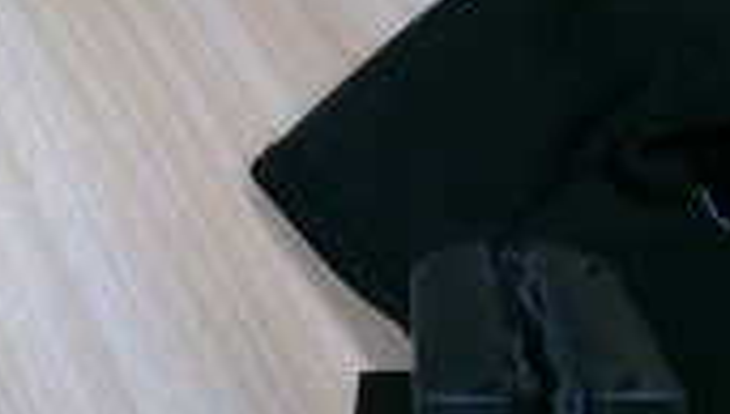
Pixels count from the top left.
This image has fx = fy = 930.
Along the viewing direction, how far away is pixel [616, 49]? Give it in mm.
173 mm
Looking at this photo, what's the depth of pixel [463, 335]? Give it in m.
0.086 m
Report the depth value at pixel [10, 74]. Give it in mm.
183 mm
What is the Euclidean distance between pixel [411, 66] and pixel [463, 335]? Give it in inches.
3.7 in
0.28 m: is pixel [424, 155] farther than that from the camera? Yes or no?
no
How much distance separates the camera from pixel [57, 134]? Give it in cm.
18.1 cm
